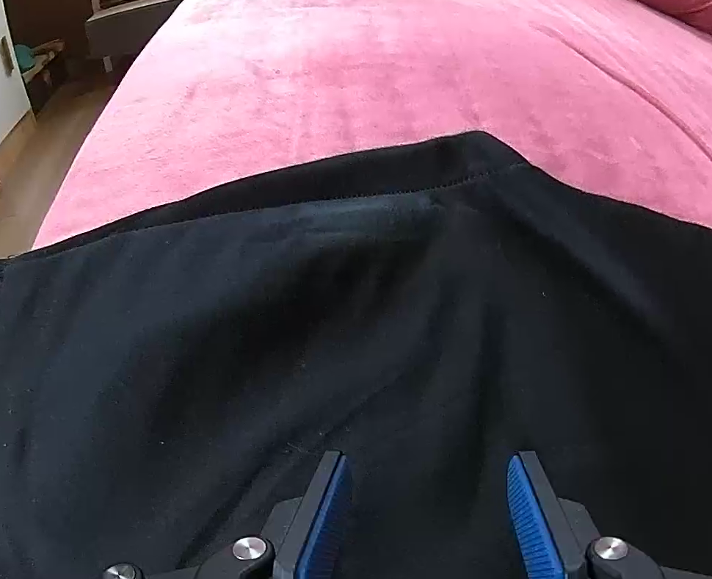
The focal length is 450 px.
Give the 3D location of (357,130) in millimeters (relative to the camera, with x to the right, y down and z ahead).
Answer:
(-1, -102, 279)

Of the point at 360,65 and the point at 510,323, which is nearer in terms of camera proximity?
the point at 510,323

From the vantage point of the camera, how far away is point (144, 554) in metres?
0.123

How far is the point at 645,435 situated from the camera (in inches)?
6.15

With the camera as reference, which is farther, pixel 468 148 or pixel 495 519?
pixel 468 148

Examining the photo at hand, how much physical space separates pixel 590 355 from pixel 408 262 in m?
0.092

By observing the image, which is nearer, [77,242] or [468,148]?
[77,242]

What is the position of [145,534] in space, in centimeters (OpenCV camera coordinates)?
(-7.6, 8.0, 12.8)

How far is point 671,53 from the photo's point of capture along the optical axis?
1.772 ft

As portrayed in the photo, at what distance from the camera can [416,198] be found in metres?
0.220

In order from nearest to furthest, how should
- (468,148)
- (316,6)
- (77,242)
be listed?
(77,242)
(468,148)
(316,6)

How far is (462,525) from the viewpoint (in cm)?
13.4

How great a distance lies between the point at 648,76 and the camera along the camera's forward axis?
1.395 feet

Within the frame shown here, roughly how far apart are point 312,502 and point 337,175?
0.177 metres

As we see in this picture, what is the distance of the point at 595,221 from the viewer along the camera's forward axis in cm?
23.3

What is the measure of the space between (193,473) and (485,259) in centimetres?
15.6

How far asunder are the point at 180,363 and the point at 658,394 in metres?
0.207

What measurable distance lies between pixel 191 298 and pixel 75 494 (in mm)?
93

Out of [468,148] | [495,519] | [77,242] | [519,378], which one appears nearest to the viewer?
[495,519]

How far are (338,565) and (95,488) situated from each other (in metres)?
0.093

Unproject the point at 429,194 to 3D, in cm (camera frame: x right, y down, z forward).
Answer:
(3.6, -4.8, 22.4)

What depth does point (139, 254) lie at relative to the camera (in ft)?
0.649

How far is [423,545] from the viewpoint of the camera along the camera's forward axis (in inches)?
5.14
